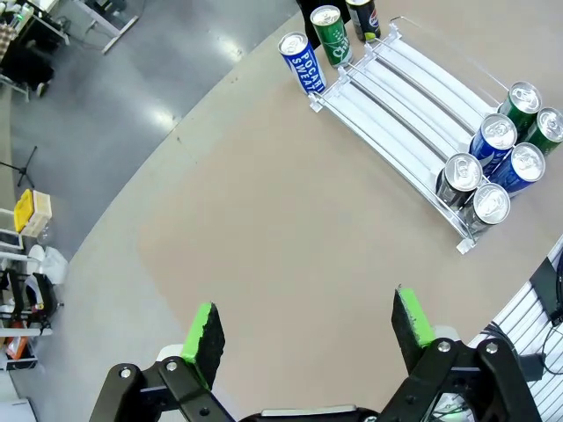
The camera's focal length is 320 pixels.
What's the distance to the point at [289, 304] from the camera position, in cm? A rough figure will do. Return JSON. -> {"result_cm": 53}
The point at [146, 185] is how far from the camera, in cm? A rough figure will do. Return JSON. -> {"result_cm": 190}
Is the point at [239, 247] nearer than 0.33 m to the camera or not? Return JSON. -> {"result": false}
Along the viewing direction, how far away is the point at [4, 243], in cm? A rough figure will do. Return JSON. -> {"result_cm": 217}
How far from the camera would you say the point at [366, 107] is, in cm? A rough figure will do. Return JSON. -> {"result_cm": 54}
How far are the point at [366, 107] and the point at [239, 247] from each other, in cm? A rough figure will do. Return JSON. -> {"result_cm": 35}
